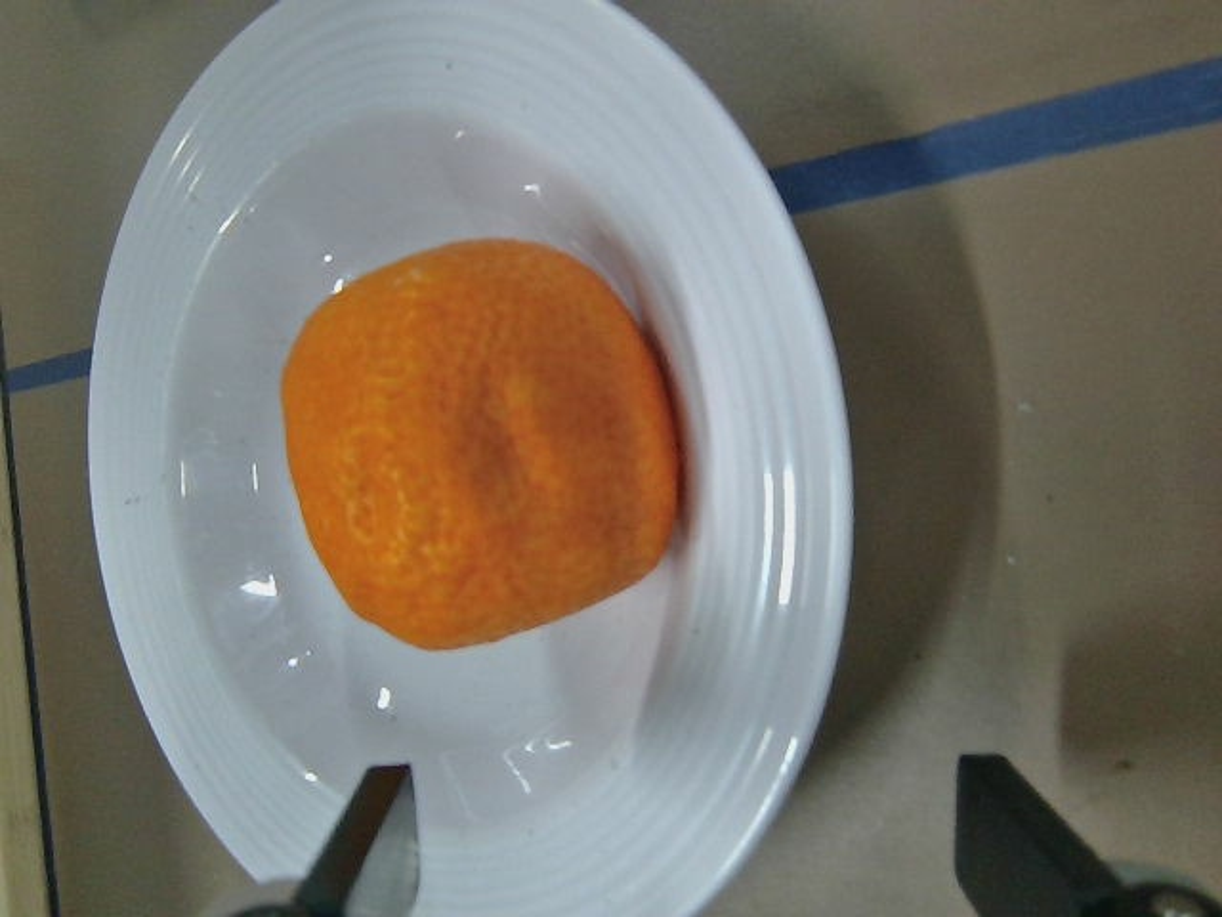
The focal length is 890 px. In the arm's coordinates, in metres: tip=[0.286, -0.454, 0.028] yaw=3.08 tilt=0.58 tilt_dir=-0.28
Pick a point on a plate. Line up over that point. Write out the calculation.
Plate: at (604, 755)
Going straight down, the gripper lands at: (695, 768)
Offset right in the image ≈ -0.025 m
Offset up in the image ≈ -0.004 m
Image right, in the arm's axes = (cos(yaw), sin(yaw)) = (cos(3.08), sin(3.08)) = (-0.998, 0.062)
Image up, in the arm's axes = (-sin(yaw), cos(yaw)) = (-0.062, -0.998)
Move = offset right × image right + offset up × image up = -0.025 × (-0.998, 0.062) + (-0.004) × (-0.062, -0.998) = (0.025, 0.002) m
New position = tip + move = (0.286, -0.454) + (0.025, 0.002) = (0.311, -0.452) m
Length of the move = √(0.025² + 0.002²) = 0.025 m
Lined up to begin with (within 0.02 m)? 0.025 ≥ 0.02, so no
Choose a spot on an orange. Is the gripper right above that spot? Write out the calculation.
Orange: at (482, 440)
Going straight down, the gripper lands at: (695, 768)
Offset right in the image ≈ -0.013 m
Offset up in the image ≈ 0.060 m
Image right, in the arm's axes = (cos(yaw), sin(yaw)) = (cos(3.08), sin(3.08)) = (-0.998, 0.062)
Image up, in the arm's axes = (-sin(yaw), cos(yaw)) = (-0.062, -0.998)
Move = offset right × image right + offset up × image up = -0.013 × (-0.998, 0.062) + 0.060 × (-0.062, -0.998) = (0.009, -0.061) m
New position = tip + move = (0.286, -0.454) + (0.009, -0.061) = (0.295, -0.515) m
Length of the move = √(0.009² + (-0.061)²) = 0.062 m
Lined up (within 0.02 m)? 0.062 ≥ 0.02, so no
